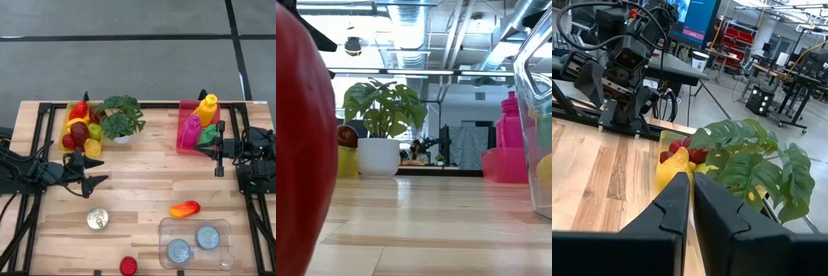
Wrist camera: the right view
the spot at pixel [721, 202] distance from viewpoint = 0.075 m.
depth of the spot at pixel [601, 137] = 0.661 m.
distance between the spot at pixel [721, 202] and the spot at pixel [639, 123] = 0.698 m.
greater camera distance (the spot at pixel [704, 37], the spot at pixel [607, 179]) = The spot at pixel [704, 37].
